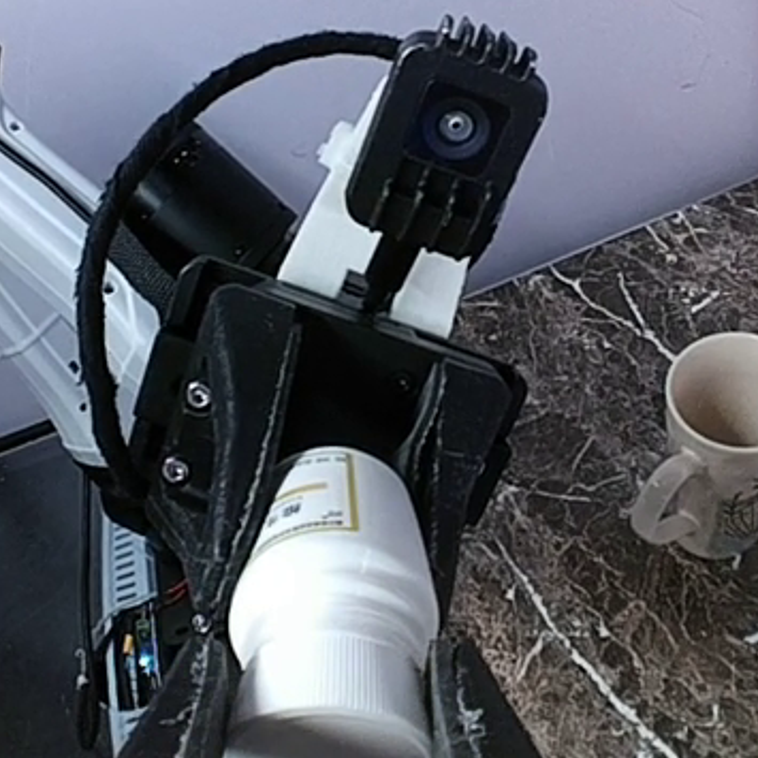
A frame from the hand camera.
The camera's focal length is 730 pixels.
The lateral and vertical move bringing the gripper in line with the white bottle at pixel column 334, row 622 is 0.001 meters to the right and 0.012 meters up.
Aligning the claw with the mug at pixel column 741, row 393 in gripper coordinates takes 0.262 meters to the right and 0.144 meters down.
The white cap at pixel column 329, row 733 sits 0.018 meters from the gripper's fingertips.
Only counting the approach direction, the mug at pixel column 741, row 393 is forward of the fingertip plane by 0.283 meters.
